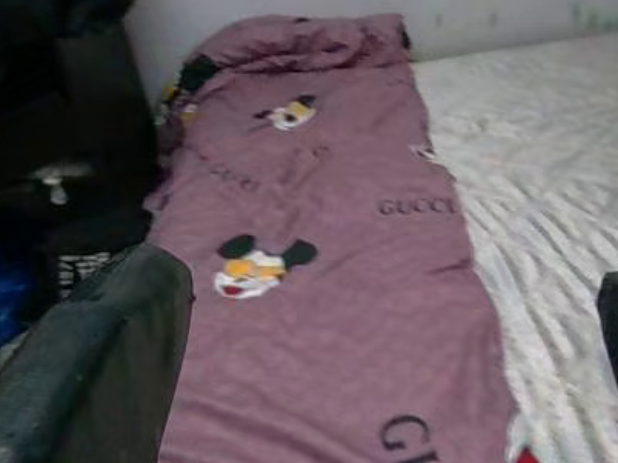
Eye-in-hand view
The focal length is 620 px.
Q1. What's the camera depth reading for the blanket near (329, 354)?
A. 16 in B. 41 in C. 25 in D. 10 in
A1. C.

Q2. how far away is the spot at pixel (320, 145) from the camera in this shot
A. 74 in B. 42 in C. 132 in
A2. B.

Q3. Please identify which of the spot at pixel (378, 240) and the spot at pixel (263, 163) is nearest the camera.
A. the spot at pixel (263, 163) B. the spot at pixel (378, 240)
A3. B.

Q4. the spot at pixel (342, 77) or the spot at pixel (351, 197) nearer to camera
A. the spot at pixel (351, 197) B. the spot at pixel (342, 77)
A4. A.

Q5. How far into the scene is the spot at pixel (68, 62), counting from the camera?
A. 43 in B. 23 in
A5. A.

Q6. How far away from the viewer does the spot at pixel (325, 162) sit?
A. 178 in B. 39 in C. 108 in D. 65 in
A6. B.

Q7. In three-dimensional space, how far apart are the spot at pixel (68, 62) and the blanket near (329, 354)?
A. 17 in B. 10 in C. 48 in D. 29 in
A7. D.

